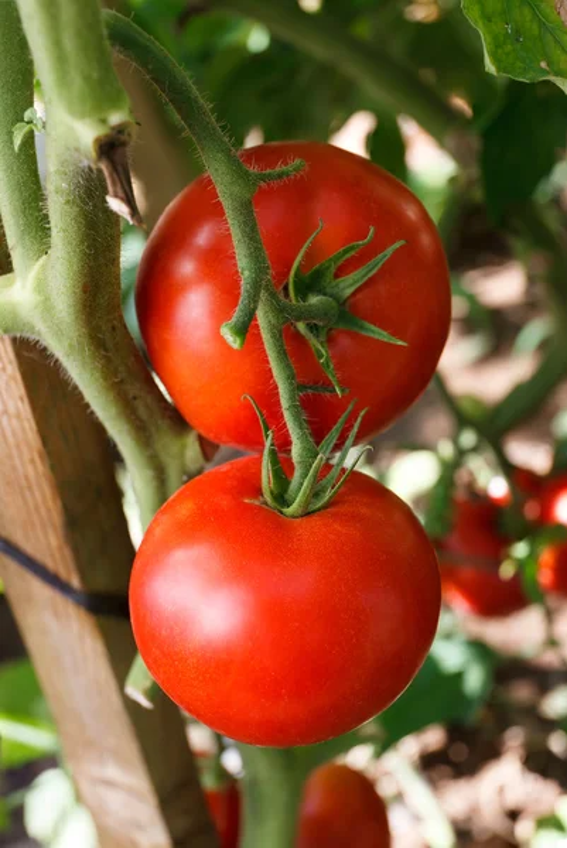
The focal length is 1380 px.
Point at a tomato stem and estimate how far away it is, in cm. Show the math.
Location: (241, 228)
Edges: (109, 12), (313, 461)
Span in pixels = √((313 − 109)² + (461 − 12)²) = 493 px
Physical span ≈ 11.0 cm
Distance from the camera = focal length × physical span ÷ span in pixels = 1380 × 11.0 ÷ 493 = 30.8 cm
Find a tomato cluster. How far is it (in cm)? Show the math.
Location: (219, 533)
Edges: (275, 745), (308, 143)
Span in pixels = √((308 − 275)² + (745 − 143)²) = 603 px
Physical span ≈ 14.4 cm
Distance from the camera = focal length × physical span ÷ span in pixels = 1380 × 14.4 ÷ 603 = 33.0 cm
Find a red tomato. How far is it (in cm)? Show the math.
Location: (287, 224)
Edges: (146, 342), (443, 252)
Span in pixels = √((443 − 146)² + (342 − 252)²) = 310 px
Physical span ≈ 7.8 cm
Distance from the camera = focal length × physical span ÷ span in pixels = 1380 × 7.8 ÷ 310 = 34.7 cm
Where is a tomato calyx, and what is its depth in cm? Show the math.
Location: (335, 297)
Edges: (321, 221), (337, 393)
Span in pixels = √((337 − 321)² + (393 − 221)²) = 173 px
Physical span ≈ 4.2 cm
Distance from the camera = focal length × physical span ÷ span in pixels = 1380 × 4.2 ÷ 173 = 33.5 cm
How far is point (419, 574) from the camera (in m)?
0.330
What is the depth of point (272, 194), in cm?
34.3
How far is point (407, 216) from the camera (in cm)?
35.1
